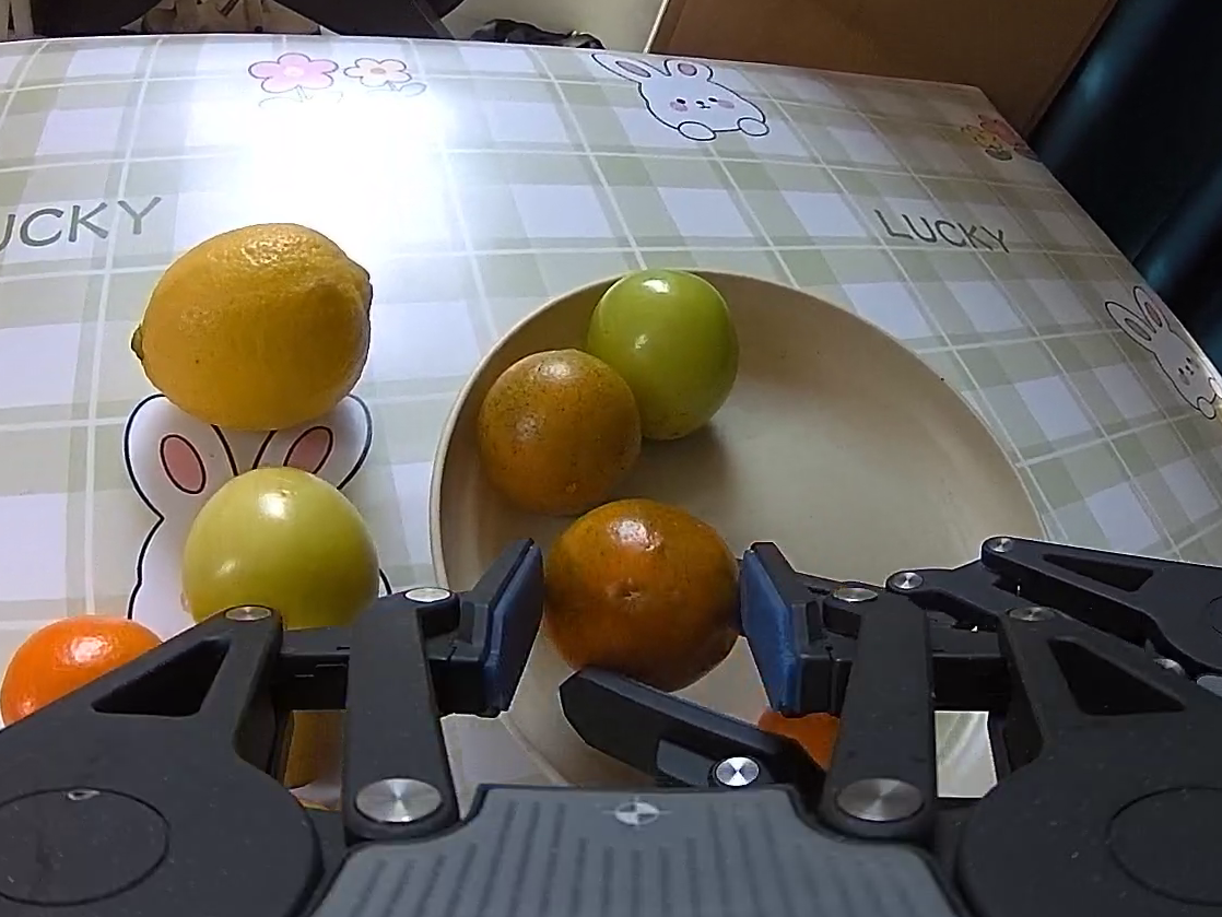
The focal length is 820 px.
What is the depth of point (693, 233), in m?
0.328
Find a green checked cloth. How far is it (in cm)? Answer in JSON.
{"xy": [544, 174], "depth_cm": 32.4}
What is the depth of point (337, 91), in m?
0.321
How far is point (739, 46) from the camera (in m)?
0.591
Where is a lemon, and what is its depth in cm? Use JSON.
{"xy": [251, 325], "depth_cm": 17.8}
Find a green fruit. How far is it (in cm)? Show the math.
Location: (664, 352)
Endpoints: (623, 277), (715, 414)
Size in the image = √((715 - 623)² + (414 - 277)²) = 165 px
Actual size ≈ 4.7 cm
Distance from the camera = focal length × actual size / size in the image = 820 × 4.7 / 165 = 23.4 cm
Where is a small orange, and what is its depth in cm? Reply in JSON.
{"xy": [71, 662], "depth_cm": 12.7}
